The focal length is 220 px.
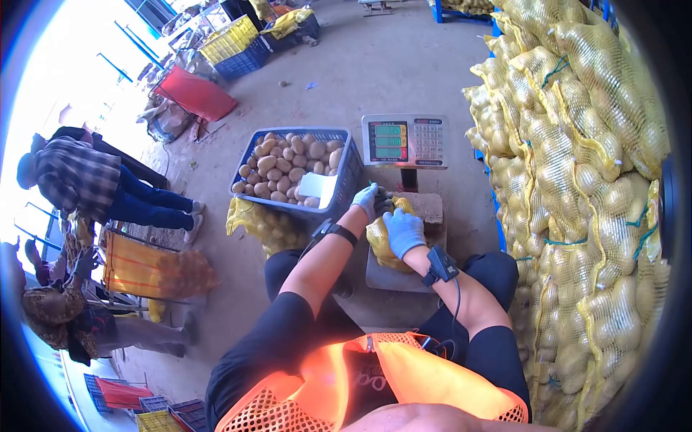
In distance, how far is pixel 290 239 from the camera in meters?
0.988

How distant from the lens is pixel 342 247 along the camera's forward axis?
0.464m

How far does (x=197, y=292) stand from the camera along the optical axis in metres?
1.035

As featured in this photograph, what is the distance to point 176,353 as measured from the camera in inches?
37.36

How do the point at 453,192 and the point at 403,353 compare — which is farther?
the point at 453,192

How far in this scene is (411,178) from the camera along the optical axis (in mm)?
804

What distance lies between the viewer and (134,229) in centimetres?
161.6

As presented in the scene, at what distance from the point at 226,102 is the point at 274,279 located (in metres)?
1.763

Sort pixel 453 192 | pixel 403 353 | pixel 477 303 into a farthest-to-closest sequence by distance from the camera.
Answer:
1. pixel 453 192
2. pixel 477 303
3. pixel 403 353

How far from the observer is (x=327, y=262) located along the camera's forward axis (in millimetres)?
435

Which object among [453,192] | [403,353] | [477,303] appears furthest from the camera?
[453,192]

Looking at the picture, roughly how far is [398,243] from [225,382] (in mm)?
417

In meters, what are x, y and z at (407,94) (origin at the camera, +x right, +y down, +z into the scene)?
(0.406, -0.680, 1.146)

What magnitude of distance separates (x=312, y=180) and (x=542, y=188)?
0.727m

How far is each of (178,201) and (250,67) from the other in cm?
145.7

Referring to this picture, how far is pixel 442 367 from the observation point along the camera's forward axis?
21.4cm

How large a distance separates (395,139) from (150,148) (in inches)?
130.06

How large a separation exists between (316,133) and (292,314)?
2.453ft

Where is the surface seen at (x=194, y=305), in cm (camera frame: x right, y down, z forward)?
(-91.0, 60.7, 108.0)

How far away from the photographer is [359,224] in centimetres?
52.1

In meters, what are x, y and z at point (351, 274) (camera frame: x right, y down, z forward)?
(0.054, 0.273, 0.892)

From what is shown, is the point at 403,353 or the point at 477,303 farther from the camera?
the point at 477,303
